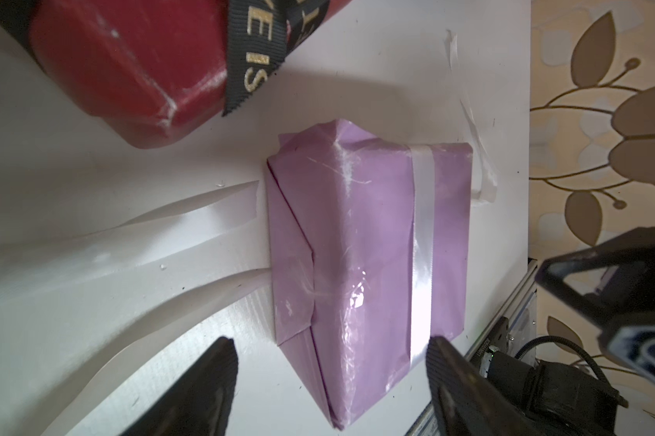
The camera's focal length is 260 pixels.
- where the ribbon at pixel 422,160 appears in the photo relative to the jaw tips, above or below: above
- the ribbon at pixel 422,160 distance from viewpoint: 15 centimetres
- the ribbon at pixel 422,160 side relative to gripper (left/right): right
